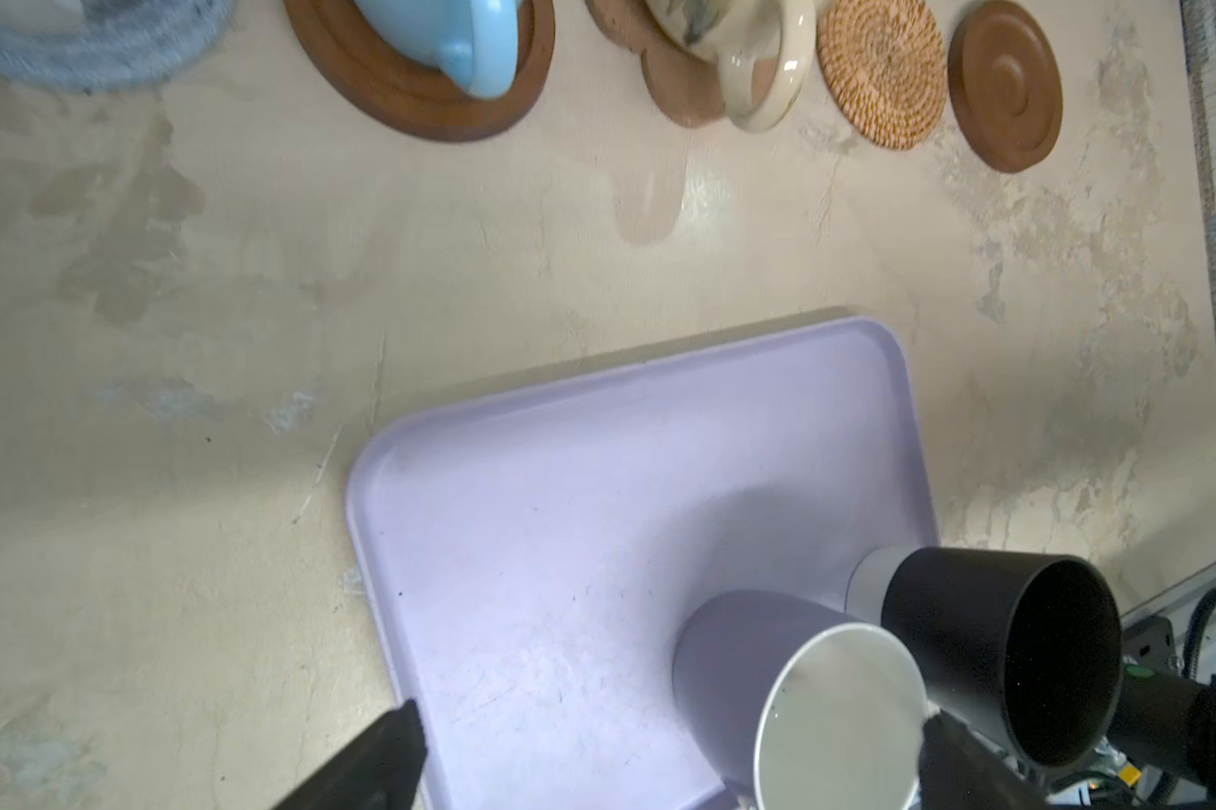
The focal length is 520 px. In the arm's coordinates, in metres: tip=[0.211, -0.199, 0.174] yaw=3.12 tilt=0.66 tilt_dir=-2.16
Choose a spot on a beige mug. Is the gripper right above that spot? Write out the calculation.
Beige mug: pixel (720, 30)
Spot straight below the gripper: (529, 592)
Error right in the picture ≈ 0.070 m
Error up in the picture ≈ 0.235 m
Picture right, in the arm's axes = (cos(yaw), sin(yaw)) = (cos(3.12), sin(3.12)) = (-1.000, 0.022)
Picture up, in the arm's axes = (-sin(yaw), cos(yaw)) = (-0.022, -1.000)
Move = error right × picture right + error up × picture up = 0.070 × (-1.000, 0.022) + 0.235 × (-0.022, -1.000) = (-0.075, -0.233) m
Goal = tip + move = (0.211, -0.199) + (-0.075, -0.233) = (0.136, -0.432) m
Distance to move = √((-0.075)² + (-0.233)²) = 0.245 m
Lined up (within 0.02 m)? 0.245 ≥ 0.02, so no
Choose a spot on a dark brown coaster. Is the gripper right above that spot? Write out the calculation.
Dark brown coaster: pixel (400, 91)
Spot straight below the gripper: (529, 592)
Error right in the picture ≈ -0.058 m
Error up in the picture ≈ 0.199 m
Picture right, in the arm's axes = (cos(yaw), sin(yaw)) = (cos(3.12), sin(3.12)) = (-1.000, 0.022)
Picture up, in the arm's axes = (-sin(yaw), cos(yaw)) = (-0.022, -1.000)
Move = error right × picture right + error up × picture up = -0.058 × (-1.000, 0.022) + 0.199 × (-0.022, -1.000) = (0.054, -0.200) m
Goal = tip + move = (0.211, -0.199) + (0.054, -0.200) = (0.265, -0.399) m
Distance to move = √(0.054² + (-0.200)²) = 0.207 m
Lined up (within 0.02 m)? 0.207 ≥ 0.02, so no
